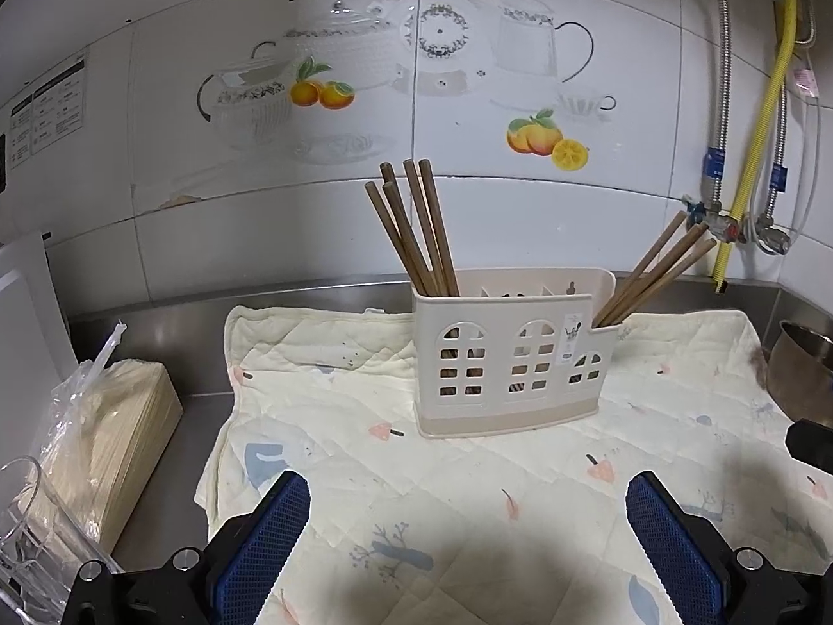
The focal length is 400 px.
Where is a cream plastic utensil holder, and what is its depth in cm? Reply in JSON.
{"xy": [512, 356], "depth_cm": 33.4}
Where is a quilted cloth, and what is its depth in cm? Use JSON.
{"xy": [469, 613], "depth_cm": 22.1}
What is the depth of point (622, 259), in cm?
47.5
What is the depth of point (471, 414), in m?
0.36
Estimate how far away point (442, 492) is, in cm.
31.1
